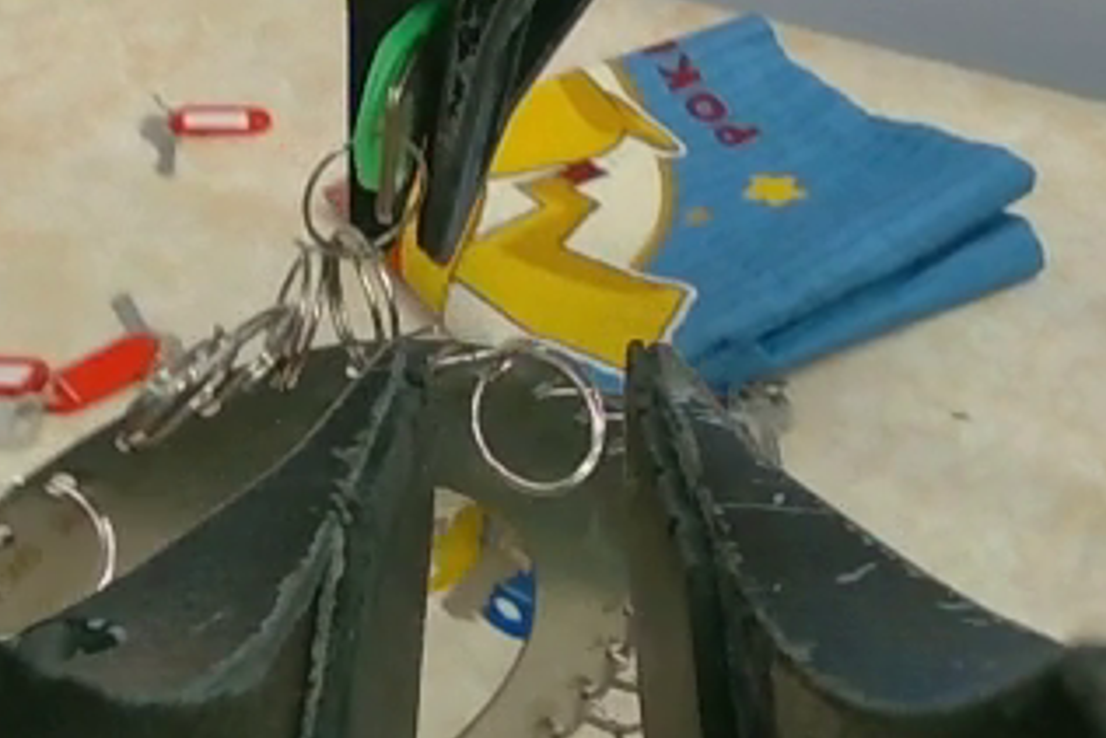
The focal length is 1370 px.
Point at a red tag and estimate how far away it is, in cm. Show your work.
Pixel: (71, 382)
Edges: (47, 399), (158, 348)
Apparent size = √((158 - 47)² + (399 - 348)²) = 122 px
Physical size ≈ 4.3 cm
Depth = focal length × physical size / apparent size = 1370 × 4.3 / 122 = 48.3 cm
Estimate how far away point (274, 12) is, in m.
0.777
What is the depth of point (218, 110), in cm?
67.1
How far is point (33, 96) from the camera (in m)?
0.684
